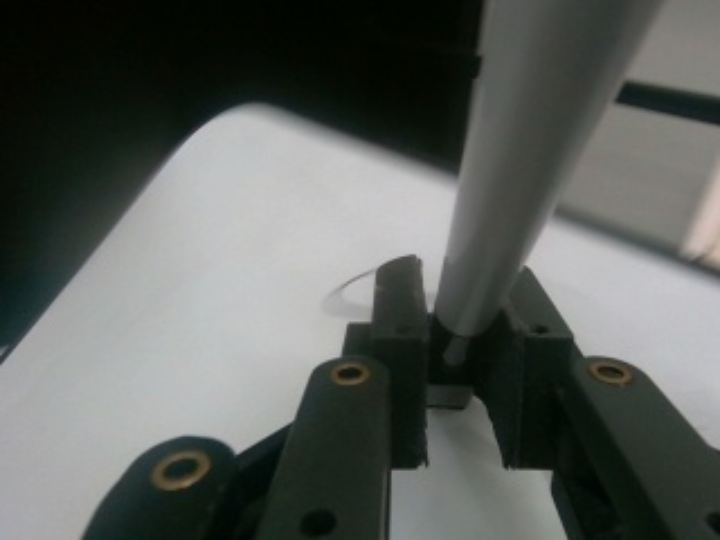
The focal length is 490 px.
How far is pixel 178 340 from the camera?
0.17 metres

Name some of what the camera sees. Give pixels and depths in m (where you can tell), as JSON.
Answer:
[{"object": "faint curved stroke", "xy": [347, 291], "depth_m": 0.146}, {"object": "grey marker", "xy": [516, 145]}]

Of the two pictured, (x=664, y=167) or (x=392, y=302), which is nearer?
(x=392, y=302)

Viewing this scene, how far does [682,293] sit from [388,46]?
1.30 metres

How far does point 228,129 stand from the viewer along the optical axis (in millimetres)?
207

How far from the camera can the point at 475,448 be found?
4.42 inches

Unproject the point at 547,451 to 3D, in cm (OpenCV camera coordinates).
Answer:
(3.0, 2.9, 7.6)

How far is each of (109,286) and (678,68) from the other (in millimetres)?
1395

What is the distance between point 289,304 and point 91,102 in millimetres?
757

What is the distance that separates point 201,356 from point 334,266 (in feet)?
0.17

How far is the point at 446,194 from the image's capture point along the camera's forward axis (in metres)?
0.15

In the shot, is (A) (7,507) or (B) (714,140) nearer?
(A) (7,507)

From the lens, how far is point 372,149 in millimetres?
169

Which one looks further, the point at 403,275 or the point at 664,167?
the point at 664,167

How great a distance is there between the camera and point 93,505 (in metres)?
0.15

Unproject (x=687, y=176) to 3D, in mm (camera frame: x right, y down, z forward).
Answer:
(938, -268, 1314)

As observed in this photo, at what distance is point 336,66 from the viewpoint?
120.4cm

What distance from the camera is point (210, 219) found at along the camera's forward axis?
18.6 cm
